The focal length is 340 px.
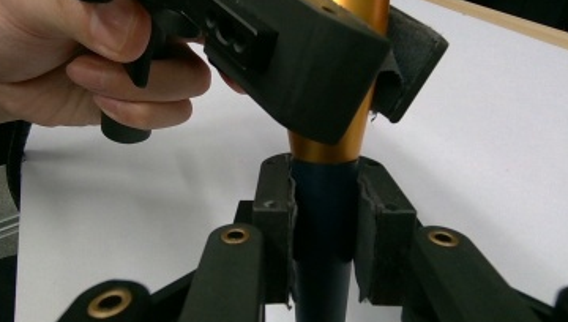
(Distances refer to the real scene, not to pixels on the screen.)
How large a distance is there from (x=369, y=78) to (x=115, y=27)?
80 millimetres

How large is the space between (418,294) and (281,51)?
5.3 centimetres

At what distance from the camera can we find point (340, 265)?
3.29 inches

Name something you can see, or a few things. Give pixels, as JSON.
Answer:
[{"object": "gold ferrule", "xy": [330, 150]}]

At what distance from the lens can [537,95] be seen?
0.291m

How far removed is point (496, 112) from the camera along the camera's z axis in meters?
0.278

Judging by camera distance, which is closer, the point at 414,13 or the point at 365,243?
the point at 365,243

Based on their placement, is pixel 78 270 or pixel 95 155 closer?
pixel 78 270

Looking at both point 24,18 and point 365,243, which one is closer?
point 365,243

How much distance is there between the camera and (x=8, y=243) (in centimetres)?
102.4

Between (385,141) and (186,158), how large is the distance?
0.503 ft

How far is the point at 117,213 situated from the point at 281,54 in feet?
0.674

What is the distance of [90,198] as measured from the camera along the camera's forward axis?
24.0cm

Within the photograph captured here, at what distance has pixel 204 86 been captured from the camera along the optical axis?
0.519ft

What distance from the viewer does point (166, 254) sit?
20.3 cm

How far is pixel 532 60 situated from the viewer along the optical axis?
333mm

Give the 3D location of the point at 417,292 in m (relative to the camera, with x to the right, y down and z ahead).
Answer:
(0.026, 0.025, 0.066)

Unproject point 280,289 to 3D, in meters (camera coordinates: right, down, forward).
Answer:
(-0.001, 0.027, 0.072)
